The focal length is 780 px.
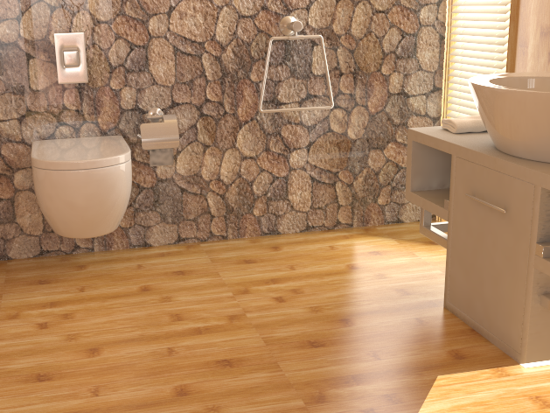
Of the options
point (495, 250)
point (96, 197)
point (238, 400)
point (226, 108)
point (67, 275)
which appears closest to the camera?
point (238, 400)

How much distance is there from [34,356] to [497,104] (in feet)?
5.13

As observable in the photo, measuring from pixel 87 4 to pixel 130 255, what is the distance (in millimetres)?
1045

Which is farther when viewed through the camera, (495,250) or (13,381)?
(495,250)

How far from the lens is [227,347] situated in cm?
240

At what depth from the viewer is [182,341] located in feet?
8.01

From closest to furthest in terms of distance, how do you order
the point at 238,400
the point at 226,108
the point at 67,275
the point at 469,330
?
the point at 238,400, the point at 469,330, the point at 67,275, the point at 226,108

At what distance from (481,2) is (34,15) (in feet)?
5.94

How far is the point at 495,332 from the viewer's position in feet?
7.89

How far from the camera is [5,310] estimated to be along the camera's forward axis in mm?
2699

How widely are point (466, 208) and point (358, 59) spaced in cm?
115

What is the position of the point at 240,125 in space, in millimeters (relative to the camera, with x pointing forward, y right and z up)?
(3356, -152, 349)

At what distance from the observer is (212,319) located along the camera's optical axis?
2612 mm

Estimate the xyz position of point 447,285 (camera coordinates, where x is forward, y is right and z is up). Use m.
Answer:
(2.68, 0.58, -0.27)

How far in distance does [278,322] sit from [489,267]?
69 centimetres

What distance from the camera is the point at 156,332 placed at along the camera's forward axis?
251 cm

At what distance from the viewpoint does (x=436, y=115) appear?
3605mm

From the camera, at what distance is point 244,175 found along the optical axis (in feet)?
11.2

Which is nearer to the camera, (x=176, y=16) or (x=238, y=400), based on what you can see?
(x=238, y=400)

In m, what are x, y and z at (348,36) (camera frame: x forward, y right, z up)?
(3.39, 0.31, 0.73)

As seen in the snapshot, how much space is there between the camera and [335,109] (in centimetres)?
346

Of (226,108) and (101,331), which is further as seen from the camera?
(226,108)

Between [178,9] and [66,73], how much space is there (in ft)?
1.73
